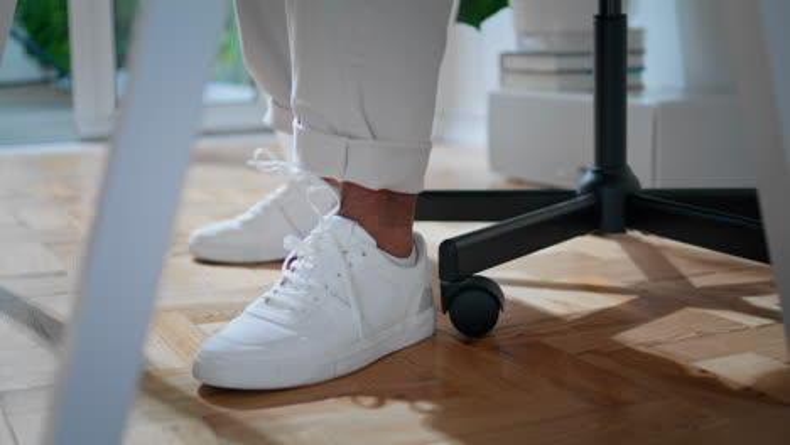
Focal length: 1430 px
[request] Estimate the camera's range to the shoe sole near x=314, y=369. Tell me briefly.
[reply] Around 1.51 m.
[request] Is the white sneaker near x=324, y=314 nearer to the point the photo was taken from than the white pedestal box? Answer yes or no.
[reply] Yes
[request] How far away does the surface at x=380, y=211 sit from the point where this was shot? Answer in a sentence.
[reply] The surface at x=380, y=211 sits about 1.57 m away.
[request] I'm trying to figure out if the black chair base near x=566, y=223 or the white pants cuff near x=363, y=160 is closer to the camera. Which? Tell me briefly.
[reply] Should be the white pants cuff.
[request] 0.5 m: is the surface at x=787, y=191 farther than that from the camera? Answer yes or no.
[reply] Yes
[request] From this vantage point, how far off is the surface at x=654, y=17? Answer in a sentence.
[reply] It's 3.12 m away.
